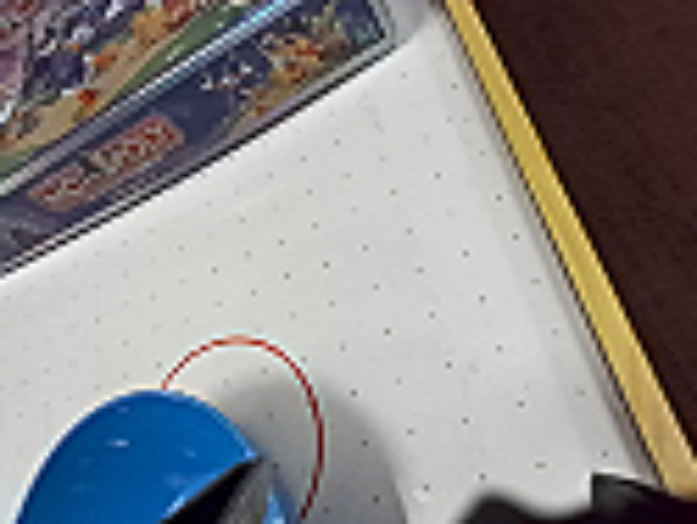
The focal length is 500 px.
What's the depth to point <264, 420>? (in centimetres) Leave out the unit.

26

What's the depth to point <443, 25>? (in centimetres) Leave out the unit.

30

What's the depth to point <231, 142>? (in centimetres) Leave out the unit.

33

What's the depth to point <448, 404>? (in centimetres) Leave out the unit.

23

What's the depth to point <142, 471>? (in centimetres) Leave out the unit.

26

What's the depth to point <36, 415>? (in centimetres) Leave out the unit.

34

